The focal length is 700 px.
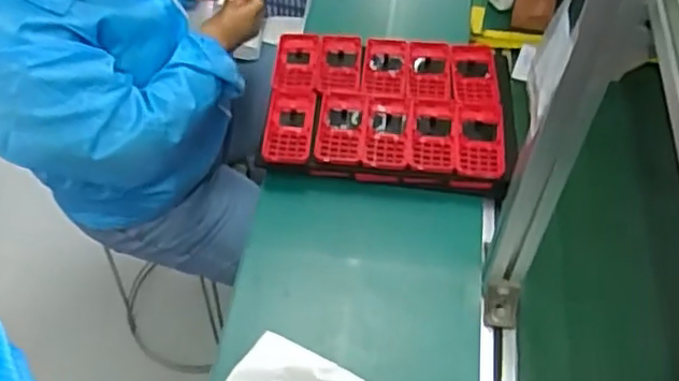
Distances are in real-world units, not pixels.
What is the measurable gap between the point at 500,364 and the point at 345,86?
46.3 cm

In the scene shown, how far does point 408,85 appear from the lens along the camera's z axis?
1.058 m

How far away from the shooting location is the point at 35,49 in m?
0.843

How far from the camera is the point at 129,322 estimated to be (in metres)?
1.620

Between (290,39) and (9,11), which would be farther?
(290,39)

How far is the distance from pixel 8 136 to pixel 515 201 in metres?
0.650

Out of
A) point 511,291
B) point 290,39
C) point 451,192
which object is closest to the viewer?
point 511,291

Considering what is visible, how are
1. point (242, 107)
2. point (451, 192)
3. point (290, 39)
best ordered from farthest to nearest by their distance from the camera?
1. point (242, 107)
2. point (290, 39)
3. point (451, 192)

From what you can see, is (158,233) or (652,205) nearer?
(652,205)

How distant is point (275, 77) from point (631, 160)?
0.518 metres

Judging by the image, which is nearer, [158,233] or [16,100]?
[16,100]

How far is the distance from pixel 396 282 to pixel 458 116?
0.894 ft

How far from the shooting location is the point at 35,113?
0.867m

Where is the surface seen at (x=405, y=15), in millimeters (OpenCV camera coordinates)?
(129, -342, 1370)

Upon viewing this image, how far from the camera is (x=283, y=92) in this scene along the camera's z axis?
40.12 inches

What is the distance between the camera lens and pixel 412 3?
1354mm

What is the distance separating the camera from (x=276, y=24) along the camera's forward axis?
7.102 ft

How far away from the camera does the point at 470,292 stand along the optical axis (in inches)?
33.38

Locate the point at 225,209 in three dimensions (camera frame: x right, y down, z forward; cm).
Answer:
(-19.8, 3.4, 120.5)

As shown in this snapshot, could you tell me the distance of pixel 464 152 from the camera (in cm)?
95.5

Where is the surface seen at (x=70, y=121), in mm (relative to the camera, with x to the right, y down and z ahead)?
(-341, -87, 880)

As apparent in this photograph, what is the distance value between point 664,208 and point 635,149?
85 mm

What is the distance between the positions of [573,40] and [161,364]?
1.349m
